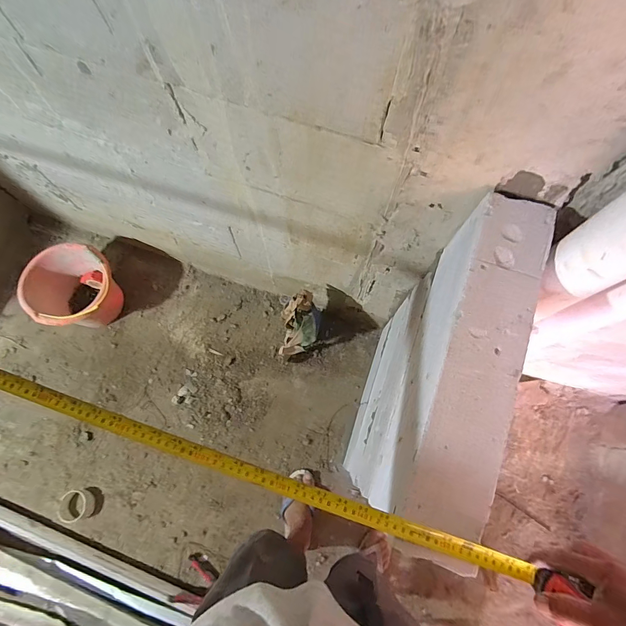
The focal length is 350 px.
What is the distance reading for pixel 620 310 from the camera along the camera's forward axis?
1.695 ft

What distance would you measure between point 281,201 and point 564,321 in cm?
59.1

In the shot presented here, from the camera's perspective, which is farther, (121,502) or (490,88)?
(121,502)

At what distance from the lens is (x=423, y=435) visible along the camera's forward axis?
0.418m

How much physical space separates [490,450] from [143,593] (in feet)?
3.896

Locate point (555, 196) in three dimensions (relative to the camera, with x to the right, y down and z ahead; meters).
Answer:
(0.341, -0.162, 0.500)

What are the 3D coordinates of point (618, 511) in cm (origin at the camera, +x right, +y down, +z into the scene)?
(94.1, 61.2, 102.3)

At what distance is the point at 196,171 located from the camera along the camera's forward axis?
769mm

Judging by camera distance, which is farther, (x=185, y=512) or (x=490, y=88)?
(x=185, y=512)

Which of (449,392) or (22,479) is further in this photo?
(22,479)

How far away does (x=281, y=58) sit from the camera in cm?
46.6

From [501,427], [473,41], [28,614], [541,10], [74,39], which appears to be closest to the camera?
[541,10]

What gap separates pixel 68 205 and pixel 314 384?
41.57 inches

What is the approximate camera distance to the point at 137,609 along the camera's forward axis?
99.5 centimetres

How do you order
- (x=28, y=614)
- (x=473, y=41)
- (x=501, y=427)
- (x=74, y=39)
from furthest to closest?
(x=28, y=614) > (x=74, y=39) > (x=501, y=427) > (x=473, y=41)

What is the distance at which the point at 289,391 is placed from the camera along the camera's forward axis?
1.223 metres

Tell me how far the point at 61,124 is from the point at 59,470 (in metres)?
1.053

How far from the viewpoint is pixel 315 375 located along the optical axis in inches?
48.60

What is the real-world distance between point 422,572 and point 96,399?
48.98 inches

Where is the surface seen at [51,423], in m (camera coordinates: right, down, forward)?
(-0.915, 0.392, 1.192)

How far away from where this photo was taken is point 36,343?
127.1cm

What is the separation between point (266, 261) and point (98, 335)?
0.716m

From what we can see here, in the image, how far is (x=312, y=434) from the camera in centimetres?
118.0
